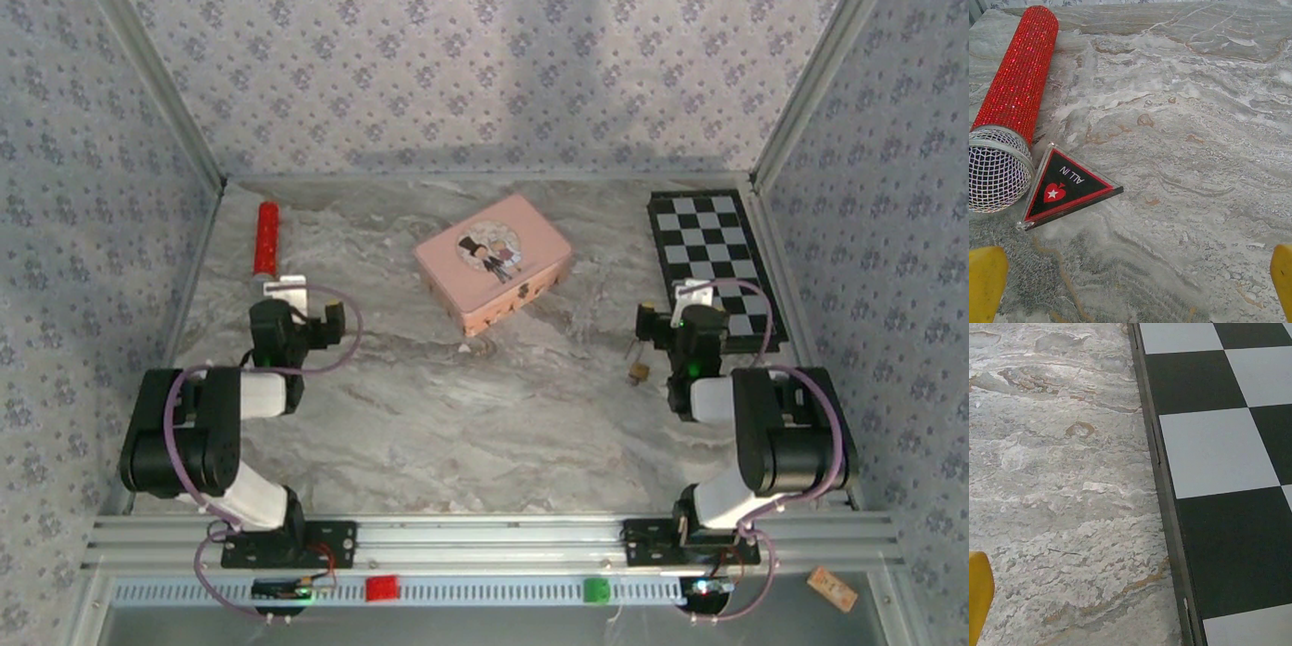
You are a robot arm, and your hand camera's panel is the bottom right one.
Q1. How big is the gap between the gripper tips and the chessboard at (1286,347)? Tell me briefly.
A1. The chessboard at (1286,347) lies roughly 13.8 centimetres from the fingertips.

